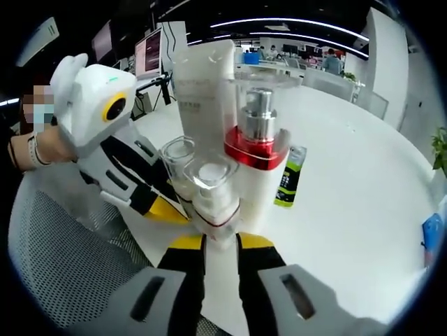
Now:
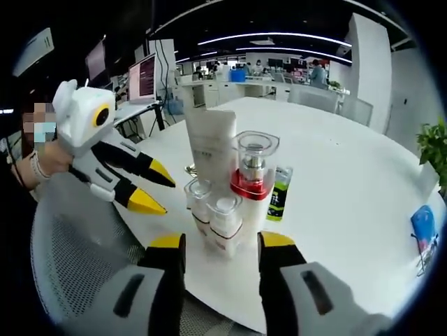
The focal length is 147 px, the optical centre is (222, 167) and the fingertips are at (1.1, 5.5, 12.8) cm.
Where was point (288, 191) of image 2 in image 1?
[301, 174]
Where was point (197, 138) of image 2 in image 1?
[182, 85]
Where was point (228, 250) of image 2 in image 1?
[219, 241]
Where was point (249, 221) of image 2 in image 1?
[251, 202]
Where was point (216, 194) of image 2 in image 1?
[201, 158]
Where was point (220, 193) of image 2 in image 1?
[207, 158]
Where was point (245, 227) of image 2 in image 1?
[244, 210]
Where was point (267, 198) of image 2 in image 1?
[279, 170]
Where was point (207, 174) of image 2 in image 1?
[194, 134]
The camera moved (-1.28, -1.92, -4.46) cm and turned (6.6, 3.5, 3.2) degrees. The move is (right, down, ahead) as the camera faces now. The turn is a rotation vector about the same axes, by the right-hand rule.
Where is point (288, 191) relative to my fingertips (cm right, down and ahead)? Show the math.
Same point in image 1: (301, 174)
Lens distortion: small
Corrected for the turn = (301, 174) rotated by (-6.6, -3.5, -3.2) degrees = (291, 187)
Parallax in y = 187 - 191 = -4 px, too small to triangulate
Estimated depth ≈ 27.9 cm
Right of the camera ≈ 13.6 cm
Down from the camera ≈ 4.9 cm
Offset = (right, down, depth) - fingertips = (13.6, 4.9, 27.9) - (1.1, 5.5, 12.8) = (12.5, -0.6, 15.1) cm
Between the fingers? no
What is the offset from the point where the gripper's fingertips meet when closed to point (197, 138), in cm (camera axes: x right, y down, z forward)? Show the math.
Same point in image 1: (182, 85)
Lens distortion: too large to triangulate
Estimated depth ≈ 14.4 cm
Right of the camera ≈ -2.5 cm
Down from the camera ≈ -3.0 cm
Offset = (right, down, depth) - fingertips = (-2.5, -3.0, 14.4) - (1.1, 5.5, 12.8) = (-3.6, -8.5, 1.6) cm
Between the fingers? no
